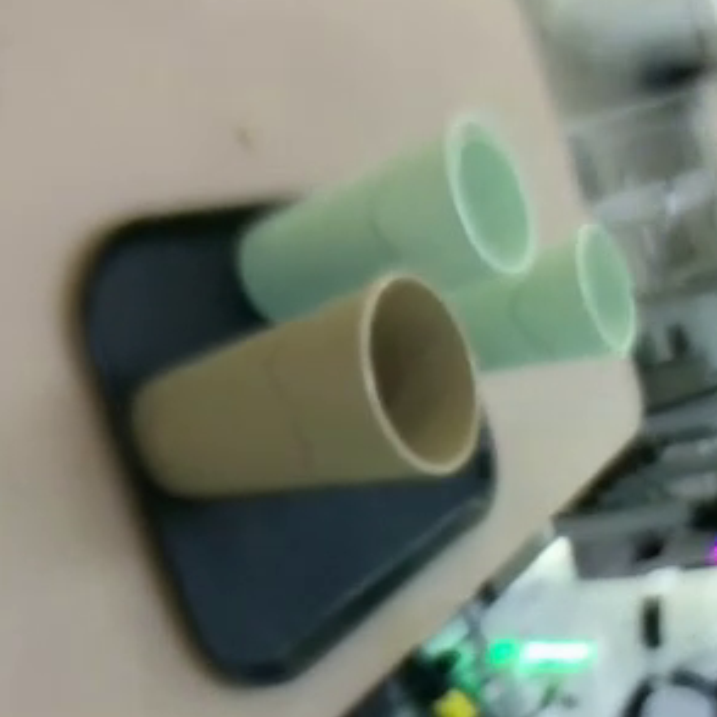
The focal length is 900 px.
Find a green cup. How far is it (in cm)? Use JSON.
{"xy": [442, 213], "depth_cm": 43.2}
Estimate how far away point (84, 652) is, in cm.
40.0
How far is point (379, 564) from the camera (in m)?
0.583
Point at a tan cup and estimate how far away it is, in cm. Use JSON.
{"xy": [354, 391], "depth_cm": 34.6}
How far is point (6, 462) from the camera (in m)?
0.381
